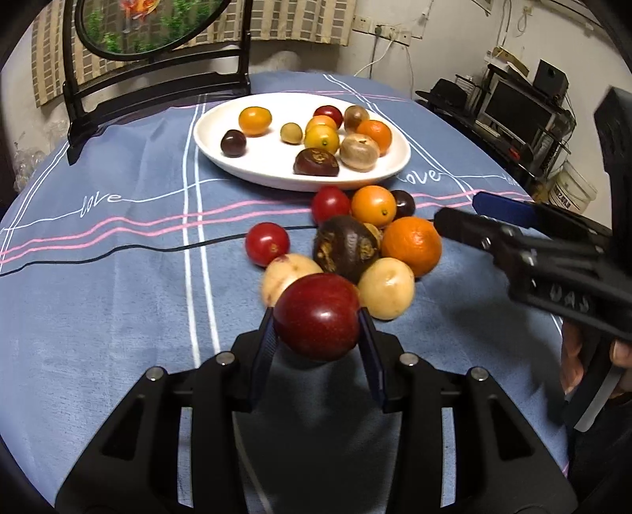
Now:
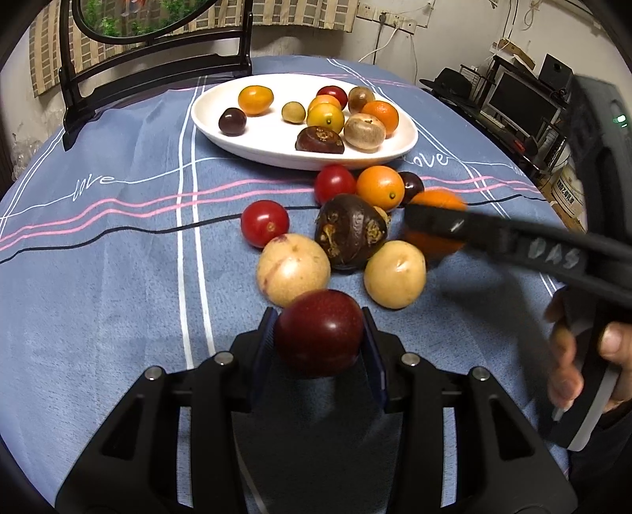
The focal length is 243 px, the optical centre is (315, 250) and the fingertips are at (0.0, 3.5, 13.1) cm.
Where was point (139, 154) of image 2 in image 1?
[144, 173]
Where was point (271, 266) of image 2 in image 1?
[274, 283]
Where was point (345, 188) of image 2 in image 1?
[340, 208]
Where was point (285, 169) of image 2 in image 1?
[284, 191]
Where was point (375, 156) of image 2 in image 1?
[368, 177]
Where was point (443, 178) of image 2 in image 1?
[435, 195]
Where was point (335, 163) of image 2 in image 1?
[331, 185]
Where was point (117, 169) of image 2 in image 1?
[123, 187]
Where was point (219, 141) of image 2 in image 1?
[220, 163]
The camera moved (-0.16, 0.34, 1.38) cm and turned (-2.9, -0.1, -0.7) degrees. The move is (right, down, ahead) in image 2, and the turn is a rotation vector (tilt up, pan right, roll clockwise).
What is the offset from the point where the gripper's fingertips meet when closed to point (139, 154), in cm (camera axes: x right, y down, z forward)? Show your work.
Match in image 1: (144, 173)
Lens distortion: too large to triangulate
Depth ~ 19.0 cm
Right of the camera ~ -18.4 cm
Down from the camera ~ -10.1 cm
From the fingertips = (right, down, depth) - fingertips = (-18.4, -10.1, 19.0) - (0.0, 3.5, 13.1) = (-18.4, -13.6, 5.9) cm
Between the fingers? no
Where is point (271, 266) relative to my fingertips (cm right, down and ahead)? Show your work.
Match in image 1: (274, 283)
Lens distortion: small
With the camera's turn undone = (274, 283) rotated by (2.9, 0.1, 0.7) degrees = (274, 270)
Parallax in y = 270 - 266 = 4 px, too small to triangulate
Depth ~ 11.6 cm
Right of the camera = (x - centre x) * depth / focal length = (271 - 315) * 11.6 / 243 = -2.1 cm
Down from the camera = (y - centre y) * depth / focal length = (266 - 250) * 11.6 / 243 = 0.8 cm
From the fingertips = (right, down, depth) - fingertips = (-2.1, 0.8, 11.6) - (0.0, 3.5, 13.1) = (-2.1, -2.7, -1.5) cm
Between the fingers? no
